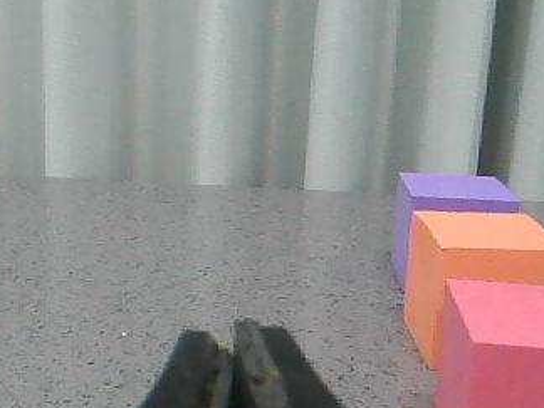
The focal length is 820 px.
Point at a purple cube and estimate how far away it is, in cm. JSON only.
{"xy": [420, 190], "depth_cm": 47.4}
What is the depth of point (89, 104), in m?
0.71
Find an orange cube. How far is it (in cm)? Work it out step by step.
Position in the image: (481, 245)
Edges: (404, 305), (533, 219)
Size in the image = sqrt((533 - 404)^2 + (305 - 219)^2) = 155 px
True size ≈ 7.7 cm
Distance = focal length * true size / size in the image = 820 * 7.7 / 155 = 40.7 cm
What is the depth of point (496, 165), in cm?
72.7
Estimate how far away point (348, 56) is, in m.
0.68
